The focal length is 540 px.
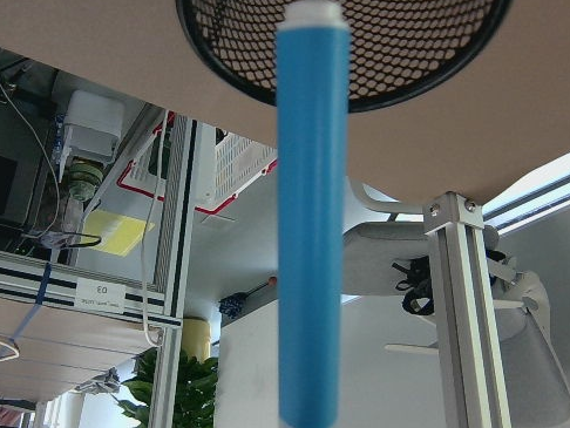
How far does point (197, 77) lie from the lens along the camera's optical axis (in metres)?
0.320

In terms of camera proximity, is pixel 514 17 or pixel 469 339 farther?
pixel 469 339

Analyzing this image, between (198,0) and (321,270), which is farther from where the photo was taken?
(198,0)

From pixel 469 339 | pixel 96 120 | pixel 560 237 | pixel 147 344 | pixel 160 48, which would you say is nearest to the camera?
pixel 160 48

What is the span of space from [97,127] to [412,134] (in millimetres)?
1254

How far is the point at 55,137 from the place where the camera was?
1486mm

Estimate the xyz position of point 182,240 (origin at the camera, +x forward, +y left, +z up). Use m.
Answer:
(1.028, 0.197, -0.052)

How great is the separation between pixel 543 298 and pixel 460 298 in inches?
49.14

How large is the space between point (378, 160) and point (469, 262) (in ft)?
0.348

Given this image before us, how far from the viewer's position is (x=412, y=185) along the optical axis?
16.58 inches

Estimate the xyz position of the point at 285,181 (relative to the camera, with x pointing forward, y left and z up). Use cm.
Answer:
(9.9, 0.0, 0.6)

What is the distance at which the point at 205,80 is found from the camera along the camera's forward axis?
32.1cm

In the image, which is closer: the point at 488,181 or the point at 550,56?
the point at 550,56

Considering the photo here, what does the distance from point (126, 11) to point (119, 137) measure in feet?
4.242

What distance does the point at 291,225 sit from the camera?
100 mm

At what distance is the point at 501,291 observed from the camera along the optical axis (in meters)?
1.490

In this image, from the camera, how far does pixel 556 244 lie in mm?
1785

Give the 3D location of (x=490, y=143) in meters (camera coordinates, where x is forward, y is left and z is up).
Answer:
(0.372, -0.138, 0.047)

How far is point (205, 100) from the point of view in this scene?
1.111ft

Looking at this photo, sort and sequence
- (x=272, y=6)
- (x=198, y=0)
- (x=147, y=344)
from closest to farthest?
(x=198, y=0)
(x=272, y=6)
(x=147, y=344)

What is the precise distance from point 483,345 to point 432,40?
10.43 inches

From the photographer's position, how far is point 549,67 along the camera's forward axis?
30.9cm
